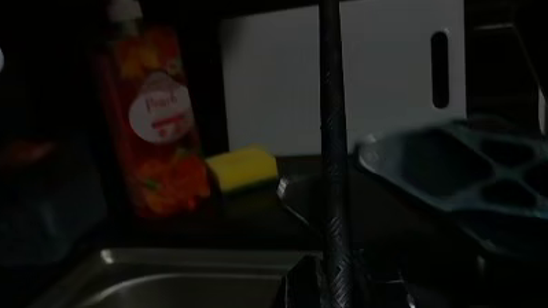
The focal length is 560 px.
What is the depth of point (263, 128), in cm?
73.0
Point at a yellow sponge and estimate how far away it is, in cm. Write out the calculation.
Pixel: (250, 167)
Edge pixels: (215, 176), (274, 159)
Apparent span = √((274 − 215)² + (176 − 159)²) = 61 px
Physical span ≈ 7.4 cm
Depth = focal length × physical span / apparent span = 560 × 7.4 / 61 = 67.9 cm
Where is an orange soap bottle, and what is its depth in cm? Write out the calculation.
Pixel: (143, 84)
Edge pixels: (100, 96), (184, 77)
Apparent span = √((184 − 100)² + (96 − 77)²) = 86 px
Physical span ≈ 9.0 cm
Depth = focal length × physical span / apparent span = 560 × 9.0 / 86 = 58.6 cm
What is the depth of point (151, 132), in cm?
58.0
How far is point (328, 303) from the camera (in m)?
0.087
